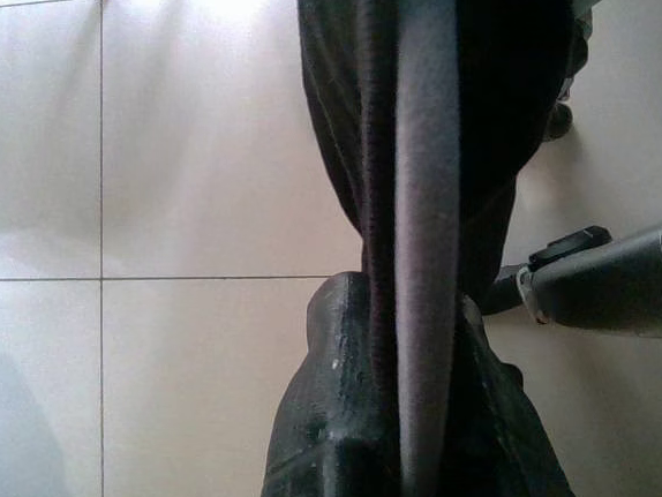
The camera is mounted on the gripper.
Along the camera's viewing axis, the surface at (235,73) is 86.6 cm out.
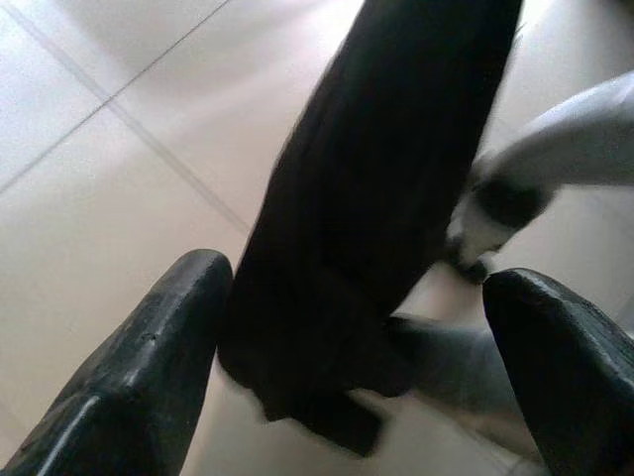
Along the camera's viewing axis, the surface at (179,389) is 6.9 cm out.
